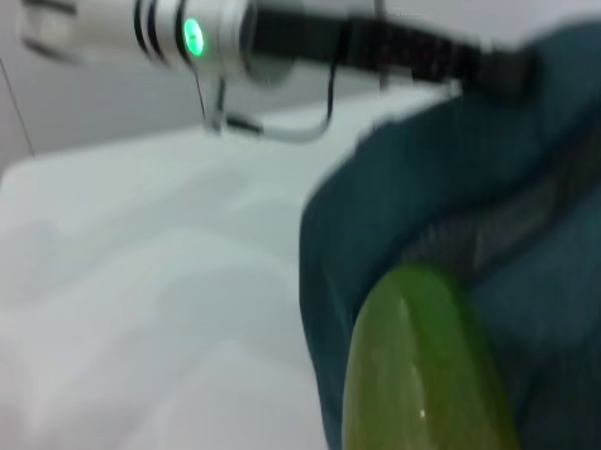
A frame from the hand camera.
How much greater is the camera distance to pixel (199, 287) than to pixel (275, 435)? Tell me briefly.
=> The distance from the camera to pixel (199, 287) exceeds that to pixel (275, 435) by 11.6 cm.
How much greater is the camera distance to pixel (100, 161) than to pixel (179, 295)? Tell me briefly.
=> The distance from the camera to pixel (100, 161) exceeds that to pixel (179, 295) by 17.0 cm.
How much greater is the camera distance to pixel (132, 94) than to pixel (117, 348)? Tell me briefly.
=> The distance from the camera to pixel (132, 94) exceeds that to pixel (117, 348) by 91.2 cm.
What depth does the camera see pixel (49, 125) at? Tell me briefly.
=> Pixel (49, 125) appears at a camera distance of 145.1 cm.
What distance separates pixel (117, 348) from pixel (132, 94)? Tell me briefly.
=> A straight line from pixel (117, 348) to pixel (132, 94) would be 98.9 cm long.
